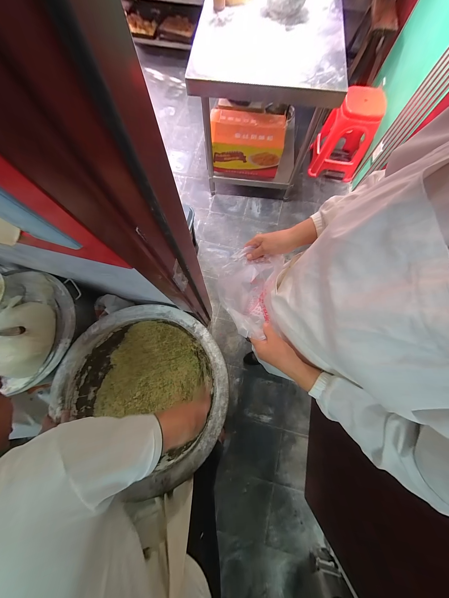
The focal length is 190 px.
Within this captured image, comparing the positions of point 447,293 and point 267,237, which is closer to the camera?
point 447,293

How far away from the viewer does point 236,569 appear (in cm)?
111.7

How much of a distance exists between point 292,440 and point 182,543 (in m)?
0.972

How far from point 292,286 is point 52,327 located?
0.847m

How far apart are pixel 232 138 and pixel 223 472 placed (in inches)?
88.16

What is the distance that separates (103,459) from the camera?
32.5 cm

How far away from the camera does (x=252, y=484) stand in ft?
3.863

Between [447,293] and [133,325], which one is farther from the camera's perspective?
[133,325]

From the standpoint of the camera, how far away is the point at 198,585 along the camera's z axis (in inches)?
17.45

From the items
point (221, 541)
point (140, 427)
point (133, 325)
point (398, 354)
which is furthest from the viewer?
point (221, 541)

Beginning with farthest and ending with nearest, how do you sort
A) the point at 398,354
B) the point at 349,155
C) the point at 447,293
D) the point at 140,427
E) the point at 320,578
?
the point at 349,155, the point at 320,578, the point at 140,427, the point at 398,354, the point at 447,293

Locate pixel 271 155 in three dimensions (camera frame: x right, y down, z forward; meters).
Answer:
(0.346, -1.054, 1.389)

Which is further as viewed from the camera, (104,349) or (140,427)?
(104,349)

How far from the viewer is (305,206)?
168.8cm

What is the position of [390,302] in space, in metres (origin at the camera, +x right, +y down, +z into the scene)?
(0.164, 0.003, 0.187)

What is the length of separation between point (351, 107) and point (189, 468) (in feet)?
7.509

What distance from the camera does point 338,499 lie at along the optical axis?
94.6 cm

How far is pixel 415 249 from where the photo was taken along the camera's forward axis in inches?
6.94

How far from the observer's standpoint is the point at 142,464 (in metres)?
0.371

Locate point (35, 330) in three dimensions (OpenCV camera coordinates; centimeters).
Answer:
(-66.0, 11.0, 66.0)

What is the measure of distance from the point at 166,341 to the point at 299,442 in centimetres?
111.3

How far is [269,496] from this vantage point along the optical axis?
45.37 inches

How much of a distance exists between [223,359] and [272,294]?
383mm
